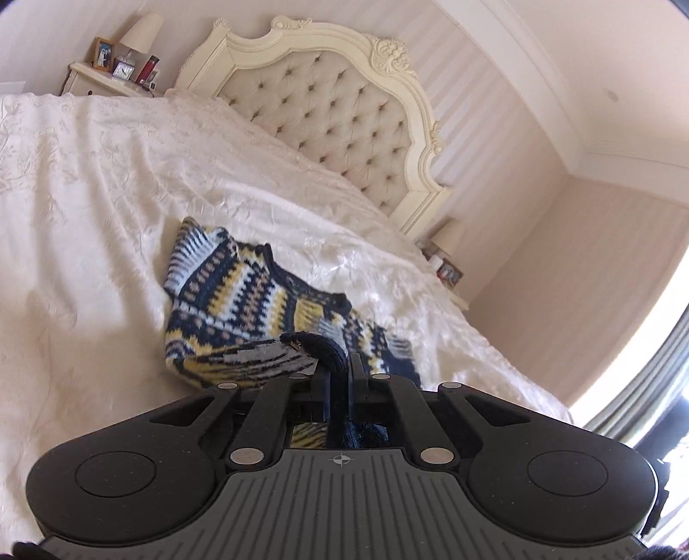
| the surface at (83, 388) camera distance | 0.163m |
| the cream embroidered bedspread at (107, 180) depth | 0.367m |
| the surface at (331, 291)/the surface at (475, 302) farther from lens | the surface at (475, 302) |
